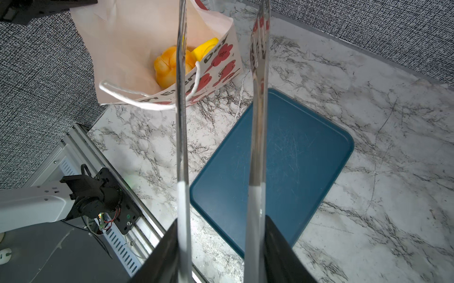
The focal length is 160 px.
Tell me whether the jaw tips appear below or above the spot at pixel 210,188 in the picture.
below
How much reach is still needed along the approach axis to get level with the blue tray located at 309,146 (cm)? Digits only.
29.6
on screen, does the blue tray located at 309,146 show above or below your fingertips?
above
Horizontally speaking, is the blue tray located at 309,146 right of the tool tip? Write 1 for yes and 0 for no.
1
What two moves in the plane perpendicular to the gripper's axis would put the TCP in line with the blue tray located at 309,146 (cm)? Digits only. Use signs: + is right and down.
(22.6, 11.5)
